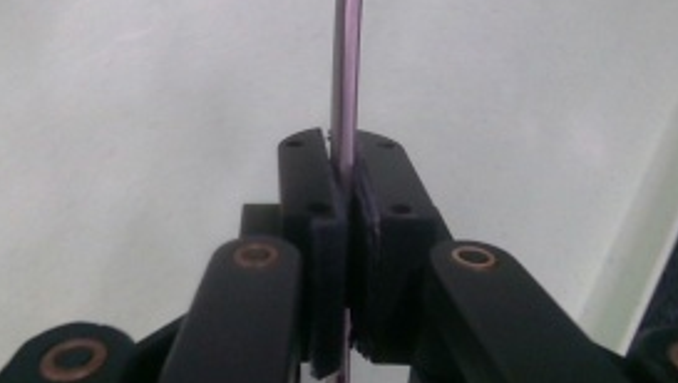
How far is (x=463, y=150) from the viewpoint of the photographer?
0.168 m

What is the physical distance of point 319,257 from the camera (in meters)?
0.087

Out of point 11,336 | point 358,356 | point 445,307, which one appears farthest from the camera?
point 358,356

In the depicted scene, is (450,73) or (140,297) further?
(450,73)

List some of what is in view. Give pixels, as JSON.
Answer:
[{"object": "thin handle", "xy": [351, 31]}]

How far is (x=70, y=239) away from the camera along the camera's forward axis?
13.3 centimetres

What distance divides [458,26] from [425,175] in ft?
0.158

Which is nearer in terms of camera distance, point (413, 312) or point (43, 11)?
point (413, 312)

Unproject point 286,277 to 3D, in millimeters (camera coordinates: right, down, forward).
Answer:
(-7, 12, 74)

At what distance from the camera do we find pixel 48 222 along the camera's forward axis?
13.2 centimetres

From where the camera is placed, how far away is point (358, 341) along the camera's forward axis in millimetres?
93

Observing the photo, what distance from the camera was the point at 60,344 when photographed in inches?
2.42

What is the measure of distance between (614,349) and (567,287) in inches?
0.87

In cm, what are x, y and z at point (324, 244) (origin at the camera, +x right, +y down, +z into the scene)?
(-0.3, 0.9, 8.7)

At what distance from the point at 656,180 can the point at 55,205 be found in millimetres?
184

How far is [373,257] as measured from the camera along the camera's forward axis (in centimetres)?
8.6

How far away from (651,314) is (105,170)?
187mm

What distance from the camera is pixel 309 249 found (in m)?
0.087
